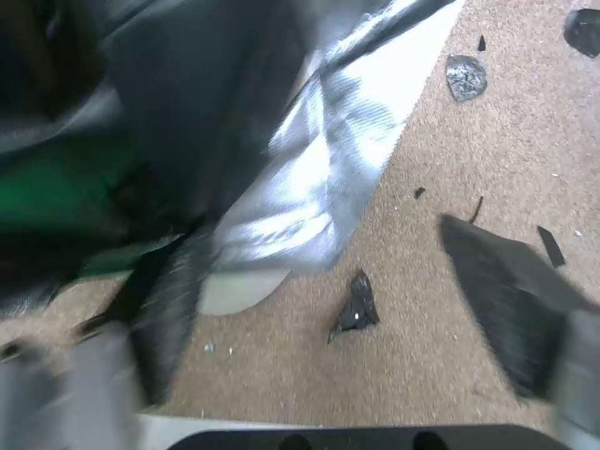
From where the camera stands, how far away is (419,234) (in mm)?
364

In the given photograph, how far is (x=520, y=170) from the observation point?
376 mm

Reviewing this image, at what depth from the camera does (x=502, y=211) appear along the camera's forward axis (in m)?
0.362

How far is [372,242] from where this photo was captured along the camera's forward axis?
36.7 centimetres

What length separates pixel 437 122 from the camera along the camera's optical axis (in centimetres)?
41.0

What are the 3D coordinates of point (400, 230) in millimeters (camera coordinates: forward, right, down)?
(368, 120, 6)

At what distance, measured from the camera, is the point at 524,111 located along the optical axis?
40.2 centimetres

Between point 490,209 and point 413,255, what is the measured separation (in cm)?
10.7

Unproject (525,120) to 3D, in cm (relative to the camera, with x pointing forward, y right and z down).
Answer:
(39.8, 29.7, -10.4)

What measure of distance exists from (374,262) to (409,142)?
0.137 metres

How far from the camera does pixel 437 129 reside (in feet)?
1.335

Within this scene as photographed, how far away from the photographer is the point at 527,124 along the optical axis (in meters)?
0.396

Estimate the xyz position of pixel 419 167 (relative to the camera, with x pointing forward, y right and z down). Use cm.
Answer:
(39.1, 15.2, -5.5)

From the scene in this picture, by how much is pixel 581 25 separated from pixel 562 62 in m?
0.057

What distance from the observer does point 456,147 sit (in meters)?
0.396

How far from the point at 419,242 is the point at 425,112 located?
0.477 feet

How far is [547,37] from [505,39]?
0.188 ft

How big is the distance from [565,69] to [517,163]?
144mm
